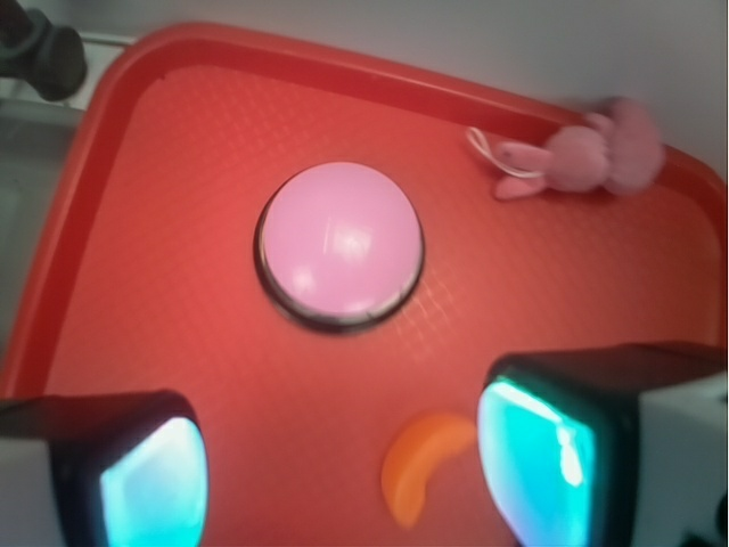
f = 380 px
pink button pixel	[338, 242]
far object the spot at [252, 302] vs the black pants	no black pants in this image
